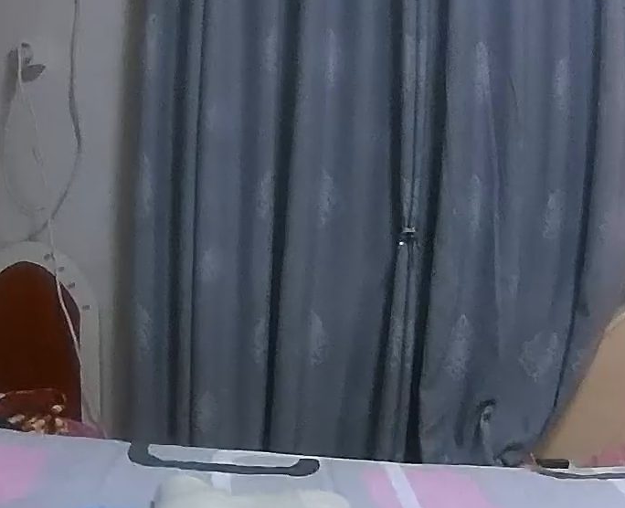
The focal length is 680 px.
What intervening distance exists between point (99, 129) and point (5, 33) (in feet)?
1.33

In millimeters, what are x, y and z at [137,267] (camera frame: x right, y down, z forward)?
(-434, 26, 1667)

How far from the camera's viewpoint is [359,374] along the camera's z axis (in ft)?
5.79

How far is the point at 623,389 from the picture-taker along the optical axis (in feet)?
5.85

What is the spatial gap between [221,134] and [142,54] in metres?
0.33

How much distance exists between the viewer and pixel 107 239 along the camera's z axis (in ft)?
5.76

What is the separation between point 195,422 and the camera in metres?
1.67

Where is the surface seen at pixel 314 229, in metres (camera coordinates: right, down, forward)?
(0.006, -0.061, 1.691)

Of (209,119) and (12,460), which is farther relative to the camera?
(209,119)

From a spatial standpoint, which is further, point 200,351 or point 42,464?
point 200,351

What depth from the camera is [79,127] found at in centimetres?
173.4

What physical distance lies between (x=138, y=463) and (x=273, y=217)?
0.93m

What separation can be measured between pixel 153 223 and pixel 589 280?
1118 millimetres

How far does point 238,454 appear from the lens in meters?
0.89

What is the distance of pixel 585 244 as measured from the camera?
1.69 metres

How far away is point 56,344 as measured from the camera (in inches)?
66.44

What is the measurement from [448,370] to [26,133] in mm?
1276

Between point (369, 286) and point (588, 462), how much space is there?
2.703ft

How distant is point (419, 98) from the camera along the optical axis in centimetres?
169.8

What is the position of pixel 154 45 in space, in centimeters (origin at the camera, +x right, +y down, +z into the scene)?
(-37.5, -53.5, 162.2)
